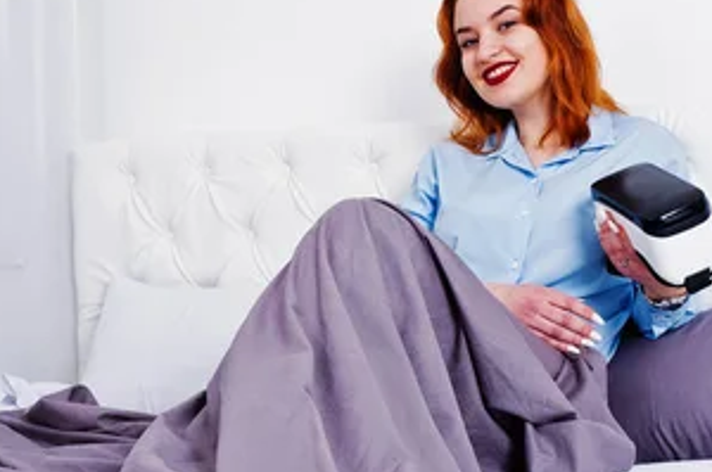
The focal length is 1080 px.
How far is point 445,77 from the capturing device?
1.89 meters

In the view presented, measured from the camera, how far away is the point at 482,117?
186cm

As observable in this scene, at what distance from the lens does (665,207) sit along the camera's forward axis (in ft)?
4.17

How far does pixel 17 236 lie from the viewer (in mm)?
1981

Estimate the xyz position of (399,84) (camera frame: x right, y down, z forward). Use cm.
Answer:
(8, -29, 205)

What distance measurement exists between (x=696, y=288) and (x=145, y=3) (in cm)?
137

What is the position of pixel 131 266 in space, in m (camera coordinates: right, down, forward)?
(-0.43, 0.06, 2.05)

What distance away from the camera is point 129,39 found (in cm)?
226

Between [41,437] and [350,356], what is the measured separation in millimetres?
530

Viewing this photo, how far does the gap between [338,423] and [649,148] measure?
903 mm

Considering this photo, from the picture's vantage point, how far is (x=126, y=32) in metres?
2.26

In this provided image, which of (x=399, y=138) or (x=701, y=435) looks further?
(x=399, y=138)

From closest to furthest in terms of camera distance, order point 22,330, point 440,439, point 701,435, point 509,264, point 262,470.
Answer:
point 262,470 < point 440,439 < point 701,435 < point 509,264 < point 22,330

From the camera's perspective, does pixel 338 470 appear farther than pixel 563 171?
No

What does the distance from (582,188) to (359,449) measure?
2.87 ft

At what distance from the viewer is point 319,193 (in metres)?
1.92

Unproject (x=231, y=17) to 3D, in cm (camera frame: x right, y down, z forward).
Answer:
(-25, -44, 219)

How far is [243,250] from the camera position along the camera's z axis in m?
1.97

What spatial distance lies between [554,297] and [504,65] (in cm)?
50

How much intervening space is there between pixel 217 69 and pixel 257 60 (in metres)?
0.09

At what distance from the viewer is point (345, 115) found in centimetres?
209

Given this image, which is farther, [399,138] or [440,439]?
[399,138]

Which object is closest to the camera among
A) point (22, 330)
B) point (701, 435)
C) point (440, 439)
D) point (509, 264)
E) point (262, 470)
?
point (262, 470)
